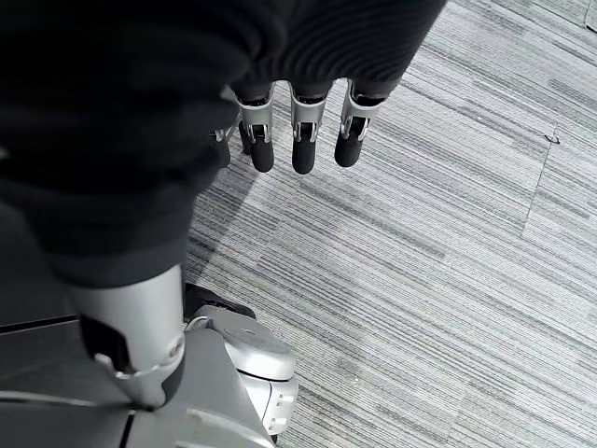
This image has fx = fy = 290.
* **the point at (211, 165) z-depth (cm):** 7.2
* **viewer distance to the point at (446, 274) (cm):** 58.1
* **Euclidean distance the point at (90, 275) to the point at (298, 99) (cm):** 11.5
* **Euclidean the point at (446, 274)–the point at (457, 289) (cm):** 3.5
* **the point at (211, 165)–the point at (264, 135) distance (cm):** 10.0
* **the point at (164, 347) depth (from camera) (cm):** 8.9
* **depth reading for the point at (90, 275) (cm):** 6.4
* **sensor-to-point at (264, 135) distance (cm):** 16.4
